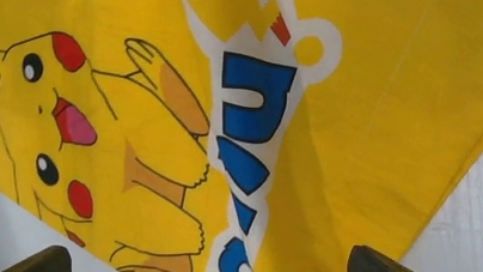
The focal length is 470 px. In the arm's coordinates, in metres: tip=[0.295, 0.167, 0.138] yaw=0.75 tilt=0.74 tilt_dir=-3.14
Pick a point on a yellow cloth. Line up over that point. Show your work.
Yellow cloth: at (354, 40)
Where the gripper would land: (342, 150)
Offset right in the image ≈ 0.000 m
Offset up in the image ≈ 0.056 m
Image right, in the arm's axes = (cos(yaw), sin(yaw)) = (cos(0.75), sin(0.75)) = (0.732, 0.682)
Image up, in the arm's axes = (-sin(yaw), cos(yaw)) = (-0.682, 0.732)
Move = offset right × image right + offset up × image up = 0.000 × (0.732, 0.682) + 0.056 × (-0.682, 0.732) = (-0.038, 0.041) m
New position = tip + move = (0.295, 0.167) + (-0.038, 0.041) = (0.257, 0.208) m
Length of the move = √((-0.038)² + 0.041²) = 0.056 m
Lined up to begin with (within 0.02 m)? 0.056 ≥ 0.02, so no
